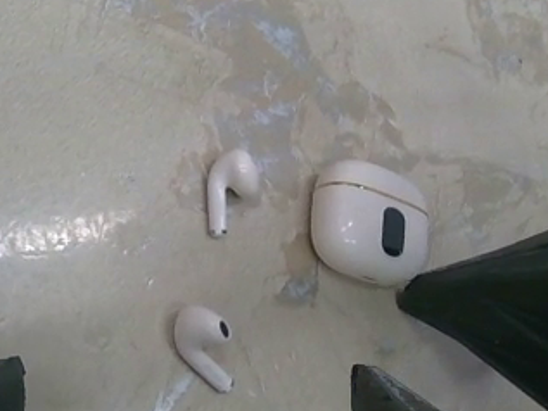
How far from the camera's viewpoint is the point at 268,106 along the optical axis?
26.7cm

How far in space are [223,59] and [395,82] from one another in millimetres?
96

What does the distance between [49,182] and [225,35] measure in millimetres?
96

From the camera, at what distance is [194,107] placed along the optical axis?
0.801ft

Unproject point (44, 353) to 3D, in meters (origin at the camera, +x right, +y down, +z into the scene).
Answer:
(-0.067, 0.043, 0.188)

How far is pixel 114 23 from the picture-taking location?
0.232 meters

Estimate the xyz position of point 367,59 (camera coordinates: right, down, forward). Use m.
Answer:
(0.041, -0.064, 0.311)

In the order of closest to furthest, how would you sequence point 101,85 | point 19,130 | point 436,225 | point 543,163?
point 19,130 < point 101,85 < point 436,225 < point 543,163

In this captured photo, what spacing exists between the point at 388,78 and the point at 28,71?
16.8 cm

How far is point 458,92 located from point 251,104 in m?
0.134

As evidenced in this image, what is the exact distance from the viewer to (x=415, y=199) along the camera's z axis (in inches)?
10.81

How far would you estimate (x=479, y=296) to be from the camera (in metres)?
0.253

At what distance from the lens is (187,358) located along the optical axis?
0.703ft

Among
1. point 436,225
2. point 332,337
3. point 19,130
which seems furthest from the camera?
point 436,225

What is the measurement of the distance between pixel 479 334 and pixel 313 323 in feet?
0.210

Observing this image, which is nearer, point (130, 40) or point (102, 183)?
point (102, 183)

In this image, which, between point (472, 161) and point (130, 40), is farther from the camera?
point (472, 161)

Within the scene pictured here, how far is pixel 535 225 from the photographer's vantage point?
36.6 cm

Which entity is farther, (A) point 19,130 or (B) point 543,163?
(B) point 543,163

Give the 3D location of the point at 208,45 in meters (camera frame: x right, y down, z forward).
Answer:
(-0.025, -0.059, 0.255)

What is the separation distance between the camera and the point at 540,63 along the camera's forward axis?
0.408 meters

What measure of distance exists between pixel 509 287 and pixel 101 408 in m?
0.146

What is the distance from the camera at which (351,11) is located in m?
0.312
